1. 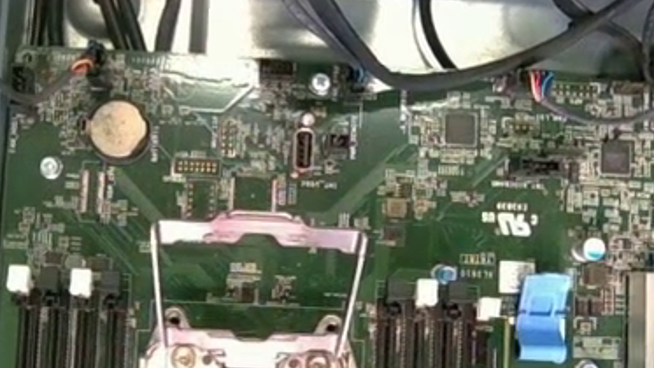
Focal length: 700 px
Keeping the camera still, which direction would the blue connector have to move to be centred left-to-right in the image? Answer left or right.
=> Left
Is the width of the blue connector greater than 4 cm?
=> No
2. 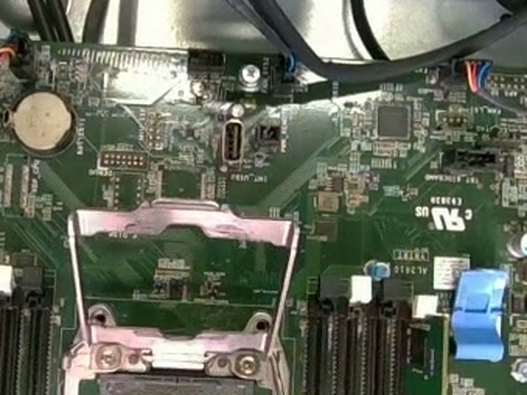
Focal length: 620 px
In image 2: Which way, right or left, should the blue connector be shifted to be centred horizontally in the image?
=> Left
